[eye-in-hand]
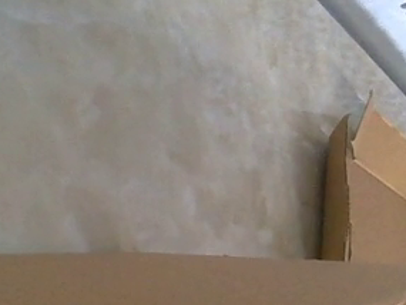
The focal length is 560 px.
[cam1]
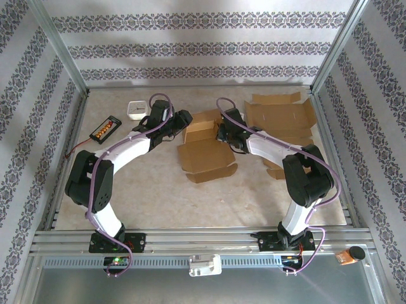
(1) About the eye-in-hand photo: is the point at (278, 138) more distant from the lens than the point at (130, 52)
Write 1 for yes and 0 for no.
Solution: 1
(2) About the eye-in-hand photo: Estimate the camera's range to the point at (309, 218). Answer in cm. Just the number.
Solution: 43
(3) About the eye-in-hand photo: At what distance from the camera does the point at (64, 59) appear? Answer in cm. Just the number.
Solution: 27
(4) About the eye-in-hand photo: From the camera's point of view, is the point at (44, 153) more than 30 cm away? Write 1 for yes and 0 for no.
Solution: 0
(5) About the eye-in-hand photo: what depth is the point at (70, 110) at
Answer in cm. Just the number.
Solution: 27
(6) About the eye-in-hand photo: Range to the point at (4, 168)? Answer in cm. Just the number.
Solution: 24
